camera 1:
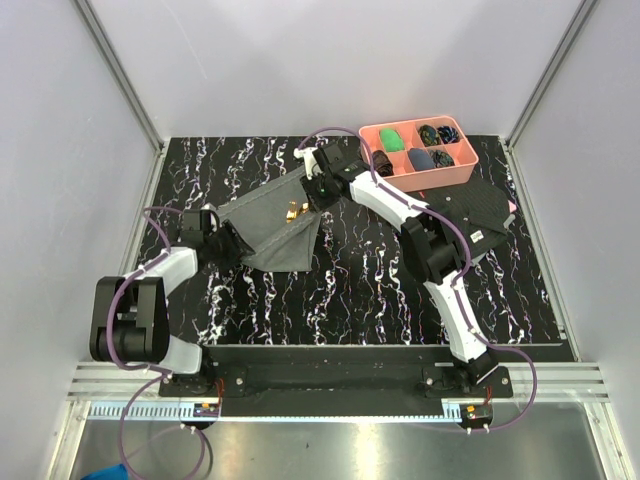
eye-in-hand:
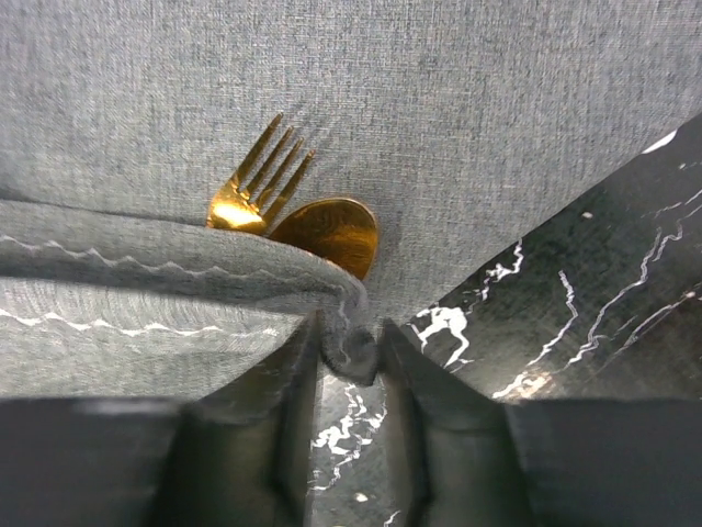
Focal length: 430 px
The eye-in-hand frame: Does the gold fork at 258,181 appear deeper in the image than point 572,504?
yes
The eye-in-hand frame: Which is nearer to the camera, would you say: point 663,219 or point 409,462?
point 409,462
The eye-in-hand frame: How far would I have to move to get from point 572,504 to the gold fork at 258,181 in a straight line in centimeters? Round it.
18
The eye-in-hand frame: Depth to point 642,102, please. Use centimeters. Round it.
16
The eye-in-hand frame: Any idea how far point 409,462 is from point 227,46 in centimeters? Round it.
18
